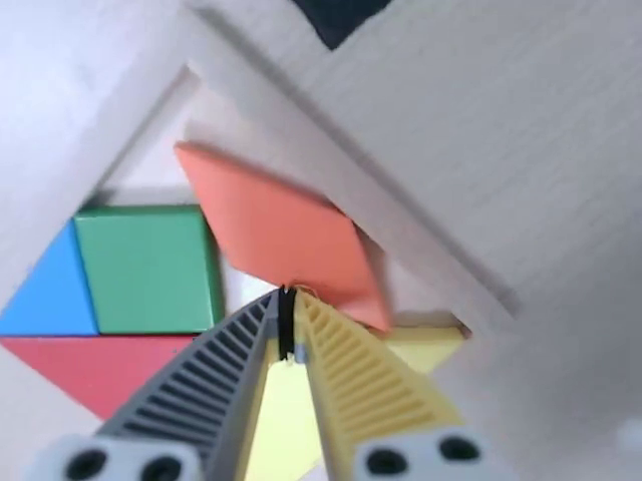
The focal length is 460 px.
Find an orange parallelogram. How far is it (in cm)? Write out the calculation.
Location: (286, 235)
Endpoints: (264, 280), (304, 187)
Size in pixels = sqrt((304 - 264)^2 + (280 - 187)^2) = 101 px
Physical size ≈ 2.8 cm
Depth = focal length * physical size / size in pixels = 460 * 2.8 / 101 = 12.8 cm
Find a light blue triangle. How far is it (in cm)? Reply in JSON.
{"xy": [50, 295], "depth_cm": 13.0}
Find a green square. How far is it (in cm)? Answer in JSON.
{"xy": [148, 269], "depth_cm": 12.6}
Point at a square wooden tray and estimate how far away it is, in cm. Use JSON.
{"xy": [331, 184], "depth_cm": 12.2}
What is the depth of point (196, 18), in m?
0.111
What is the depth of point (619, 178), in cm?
11.9
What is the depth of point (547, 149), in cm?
11.8
